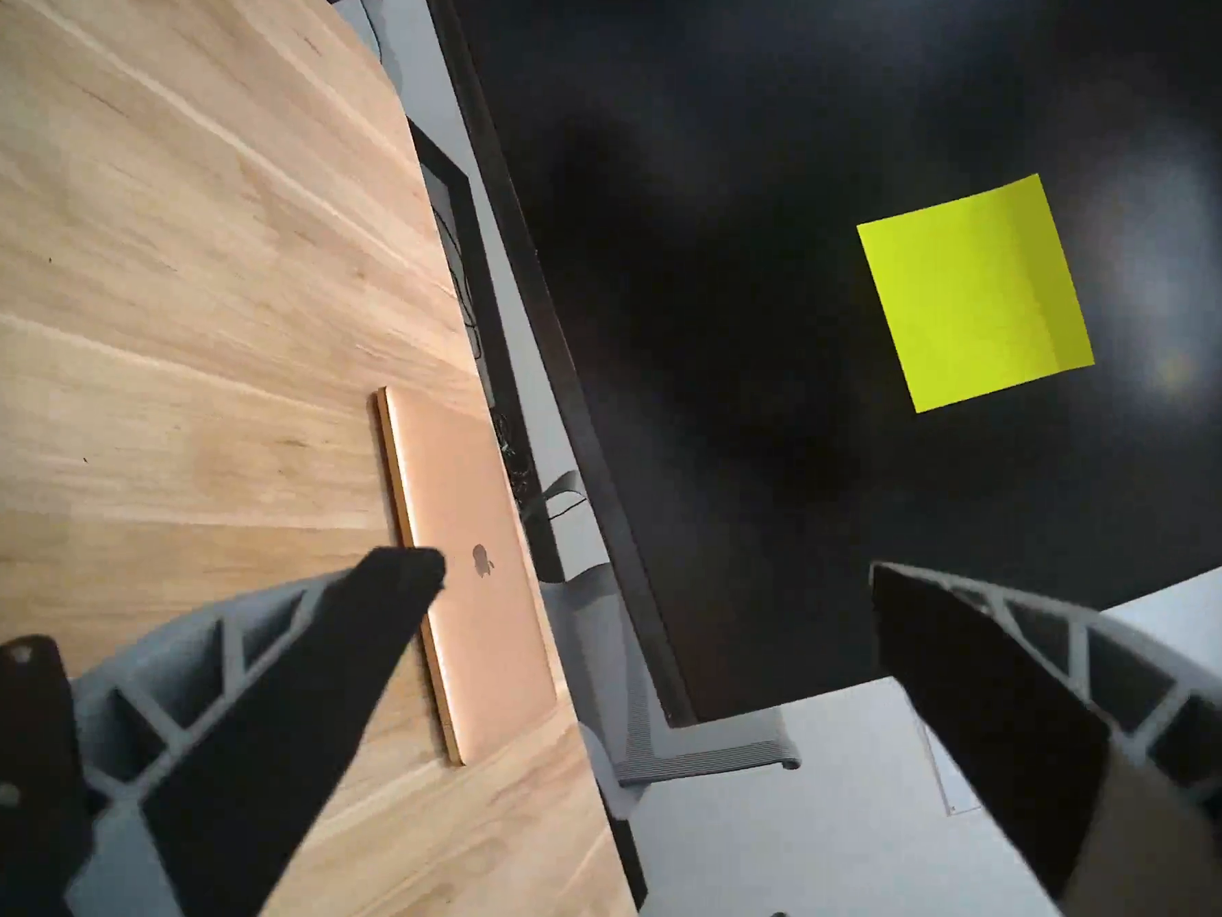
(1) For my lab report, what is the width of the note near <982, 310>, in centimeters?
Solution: approx. 7.4 centimeters
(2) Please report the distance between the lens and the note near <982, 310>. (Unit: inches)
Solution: approx. 10.0 inches
